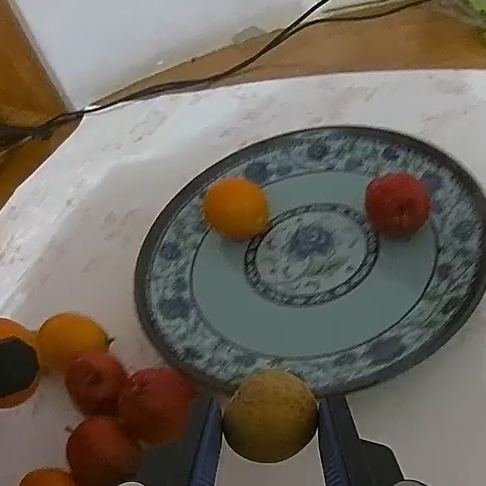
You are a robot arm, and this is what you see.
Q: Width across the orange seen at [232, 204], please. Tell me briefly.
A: For the orange seen at [232, 204], the width is 3.4 cm.
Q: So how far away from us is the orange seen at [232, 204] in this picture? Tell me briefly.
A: The depth of the orange seen at [232, 204] is 22.1 cm.
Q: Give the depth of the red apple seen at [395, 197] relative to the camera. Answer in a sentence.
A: The red apple seen at [395, 197] appears at a camera distance of 19.5 cm.
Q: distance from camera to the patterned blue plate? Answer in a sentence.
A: The photo places the patterned blue plate at a depth of 19.8 cm.
